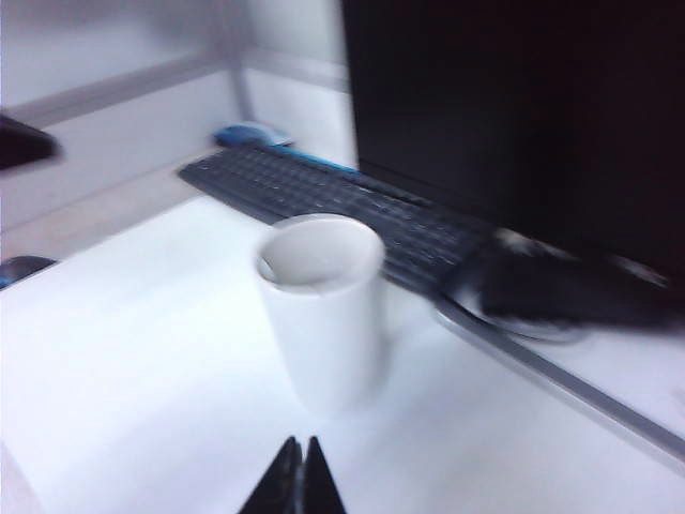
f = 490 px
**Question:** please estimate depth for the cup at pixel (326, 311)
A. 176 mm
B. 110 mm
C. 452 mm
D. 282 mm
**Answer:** D

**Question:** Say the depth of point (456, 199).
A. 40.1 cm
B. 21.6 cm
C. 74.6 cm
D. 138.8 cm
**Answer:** A

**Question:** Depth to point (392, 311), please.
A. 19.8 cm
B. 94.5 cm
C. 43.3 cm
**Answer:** C

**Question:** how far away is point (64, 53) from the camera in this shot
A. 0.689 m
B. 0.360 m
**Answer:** A

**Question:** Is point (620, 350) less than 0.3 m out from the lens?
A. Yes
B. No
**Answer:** B

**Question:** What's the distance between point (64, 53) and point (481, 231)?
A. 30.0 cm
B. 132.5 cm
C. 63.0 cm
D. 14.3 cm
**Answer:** C

